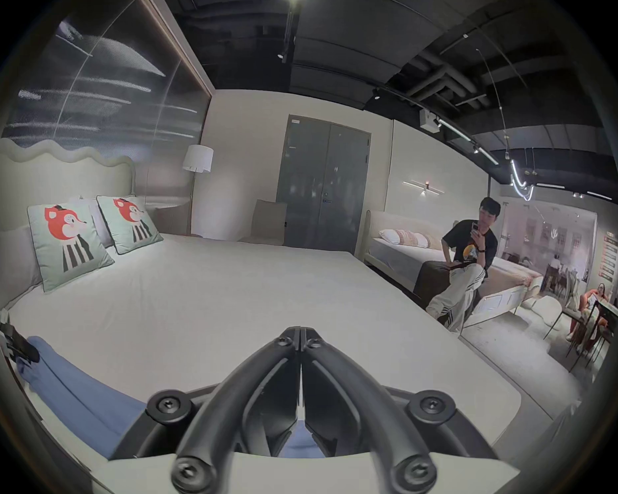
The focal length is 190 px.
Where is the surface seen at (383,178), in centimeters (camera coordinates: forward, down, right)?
(303.1, -121.4, 131.5)

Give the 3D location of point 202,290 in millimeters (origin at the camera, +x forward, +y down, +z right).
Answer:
(584, 153, -372)

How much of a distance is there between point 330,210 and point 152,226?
252.0 cm

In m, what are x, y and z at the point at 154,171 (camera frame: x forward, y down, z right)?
(1.465, -0.820, -1.651)

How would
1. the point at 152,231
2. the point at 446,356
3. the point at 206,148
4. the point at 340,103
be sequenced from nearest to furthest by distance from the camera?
1. the point at 446,356
2. the point at 152,231
3. the point at 206,148
4. the point at 340,103

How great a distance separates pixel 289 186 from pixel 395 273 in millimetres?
1986

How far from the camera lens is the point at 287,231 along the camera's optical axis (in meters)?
2.980

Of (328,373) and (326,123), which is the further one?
(326,123)

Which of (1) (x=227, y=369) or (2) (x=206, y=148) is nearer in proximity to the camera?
(1) (x=227, y=369)

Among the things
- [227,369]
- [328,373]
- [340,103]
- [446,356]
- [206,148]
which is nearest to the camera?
[328,373]

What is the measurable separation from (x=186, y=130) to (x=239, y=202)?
1376mm

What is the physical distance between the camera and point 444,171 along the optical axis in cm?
317.9

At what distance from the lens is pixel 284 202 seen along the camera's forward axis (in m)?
2.868

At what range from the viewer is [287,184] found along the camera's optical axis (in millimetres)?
2813

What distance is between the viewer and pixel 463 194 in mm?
3381

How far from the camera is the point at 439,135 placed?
3.014m

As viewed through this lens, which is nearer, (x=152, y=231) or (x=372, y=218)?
(x=152, y=231)

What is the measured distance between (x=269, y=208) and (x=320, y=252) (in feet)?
3.243

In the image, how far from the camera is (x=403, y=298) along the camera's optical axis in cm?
75.4

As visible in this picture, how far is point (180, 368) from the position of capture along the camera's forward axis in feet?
0.861

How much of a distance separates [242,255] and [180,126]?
215.0 cm

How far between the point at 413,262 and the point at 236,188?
8.630ft

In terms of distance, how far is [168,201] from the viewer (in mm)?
1865
